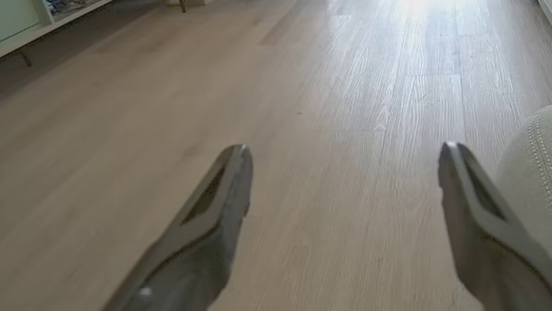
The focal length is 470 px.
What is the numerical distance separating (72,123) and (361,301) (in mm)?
1118

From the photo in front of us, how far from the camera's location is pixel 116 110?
5.027 feet

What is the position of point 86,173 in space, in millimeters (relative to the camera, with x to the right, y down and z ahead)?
(-457, 39, 1247)

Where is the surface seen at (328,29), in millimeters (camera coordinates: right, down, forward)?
(201, -488, 1804)

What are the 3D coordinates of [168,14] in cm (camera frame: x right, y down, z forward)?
(-54.9, -71.9, 243.9)

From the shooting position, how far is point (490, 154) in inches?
37.59

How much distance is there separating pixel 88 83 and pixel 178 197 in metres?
0.92

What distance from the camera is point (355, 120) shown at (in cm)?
118.8

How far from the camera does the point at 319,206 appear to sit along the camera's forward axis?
0.95 meters

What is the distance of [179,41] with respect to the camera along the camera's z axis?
203.3cm

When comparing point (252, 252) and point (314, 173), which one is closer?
point (252, 252)

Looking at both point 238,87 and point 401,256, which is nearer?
point 401,256

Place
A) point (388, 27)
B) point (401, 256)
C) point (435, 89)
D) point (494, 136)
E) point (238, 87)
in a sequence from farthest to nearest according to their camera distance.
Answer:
point (388, 27) → point (238, 87) → point (435, 89) → point (494, 136) → point (401, 256)

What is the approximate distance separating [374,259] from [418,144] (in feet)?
1.14

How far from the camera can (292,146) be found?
114.8 cm

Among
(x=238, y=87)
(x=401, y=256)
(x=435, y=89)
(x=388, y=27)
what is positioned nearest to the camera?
(x=401, y=256)

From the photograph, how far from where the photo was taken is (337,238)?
866 mm

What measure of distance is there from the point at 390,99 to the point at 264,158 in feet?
1.26

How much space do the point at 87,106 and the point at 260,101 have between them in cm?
59.4

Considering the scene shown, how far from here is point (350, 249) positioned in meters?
0.84

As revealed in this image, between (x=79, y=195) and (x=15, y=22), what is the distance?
979 mm

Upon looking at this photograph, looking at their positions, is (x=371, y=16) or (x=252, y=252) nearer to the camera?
(x=252, y=252)

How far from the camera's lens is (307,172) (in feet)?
3.46
